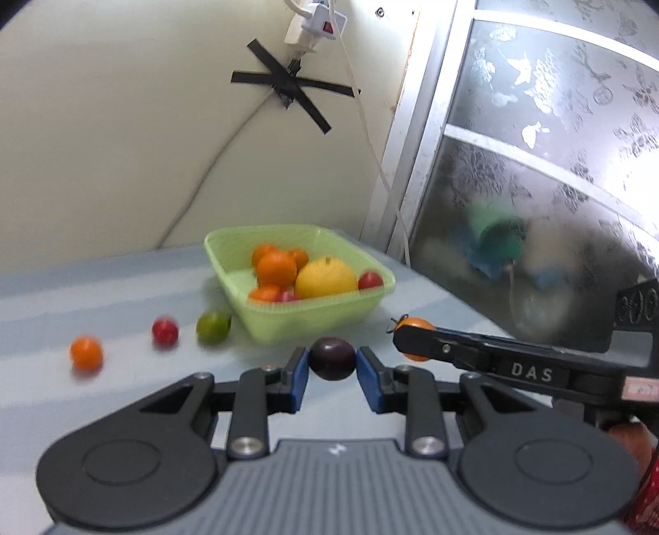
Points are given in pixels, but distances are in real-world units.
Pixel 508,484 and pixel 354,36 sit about 59.1 cm from each other.
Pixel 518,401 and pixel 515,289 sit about 51.3 cm from each other.
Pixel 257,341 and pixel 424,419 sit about 22.8 cm from each other.
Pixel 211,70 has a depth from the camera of 31.6 cm.
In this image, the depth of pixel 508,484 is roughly 4.3 cm.
